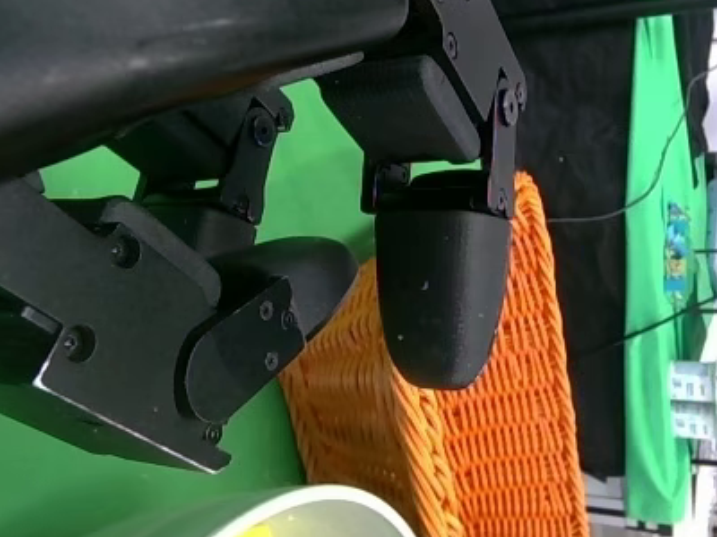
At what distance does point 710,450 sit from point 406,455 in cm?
93.5

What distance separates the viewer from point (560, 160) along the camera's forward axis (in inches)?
31.54

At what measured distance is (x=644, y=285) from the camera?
2.680 feet

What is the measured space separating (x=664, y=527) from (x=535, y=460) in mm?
582

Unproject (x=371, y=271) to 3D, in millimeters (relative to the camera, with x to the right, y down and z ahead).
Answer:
(7, 1, 337)

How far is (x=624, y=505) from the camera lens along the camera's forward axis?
91.7 centimetres

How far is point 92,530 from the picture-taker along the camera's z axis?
0.243 metres

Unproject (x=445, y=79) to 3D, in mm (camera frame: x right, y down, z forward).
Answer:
(15, -32, 118)

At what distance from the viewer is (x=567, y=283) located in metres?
0.846

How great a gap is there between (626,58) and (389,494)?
24.71 inches

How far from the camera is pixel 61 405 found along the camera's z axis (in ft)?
0.266

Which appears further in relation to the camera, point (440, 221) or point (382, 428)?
point (382, 428)

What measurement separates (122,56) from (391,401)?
214 millimetres

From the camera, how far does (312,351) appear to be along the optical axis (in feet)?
1.027

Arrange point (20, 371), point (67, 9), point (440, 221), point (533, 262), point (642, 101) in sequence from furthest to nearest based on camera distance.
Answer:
point (642, 101)
point (533, 262)
point (440, 221)
point (20, 371)
point (67, 9)

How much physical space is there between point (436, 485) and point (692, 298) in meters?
0.967

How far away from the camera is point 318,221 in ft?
1.153

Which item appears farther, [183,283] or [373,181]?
[373,181]

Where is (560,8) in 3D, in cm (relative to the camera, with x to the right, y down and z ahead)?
(21.9, -28.4, 73.0)

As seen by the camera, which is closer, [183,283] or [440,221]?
[183,283]

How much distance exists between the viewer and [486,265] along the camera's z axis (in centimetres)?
13.3

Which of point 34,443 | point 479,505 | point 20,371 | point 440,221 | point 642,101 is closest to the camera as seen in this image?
point 20,371

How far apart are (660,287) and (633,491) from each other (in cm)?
27.0
